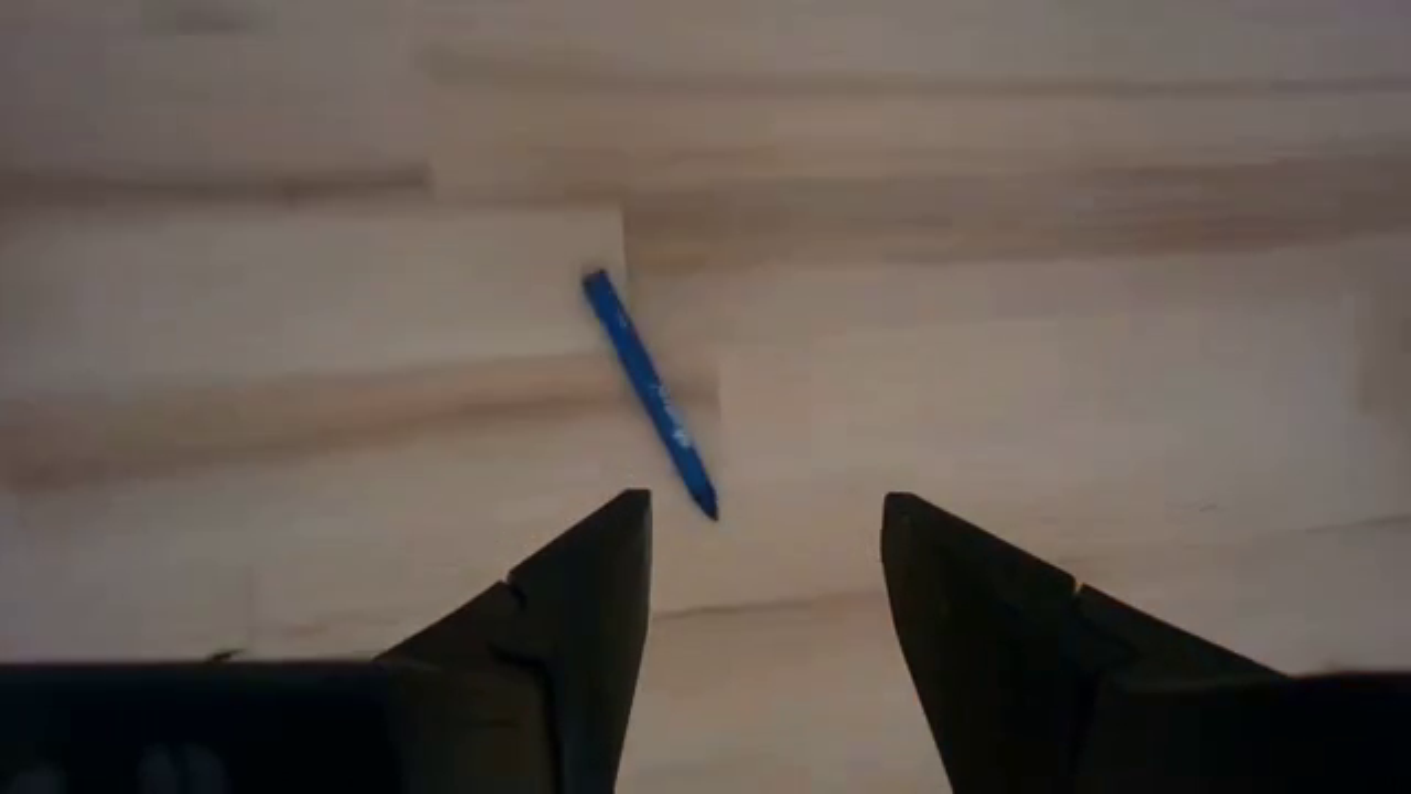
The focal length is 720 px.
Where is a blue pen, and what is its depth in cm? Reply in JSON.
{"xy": [649, 387], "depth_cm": 22.1}
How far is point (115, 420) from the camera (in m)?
0.20
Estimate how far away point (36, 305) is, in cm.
19.1
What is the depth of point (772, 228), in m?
0.22
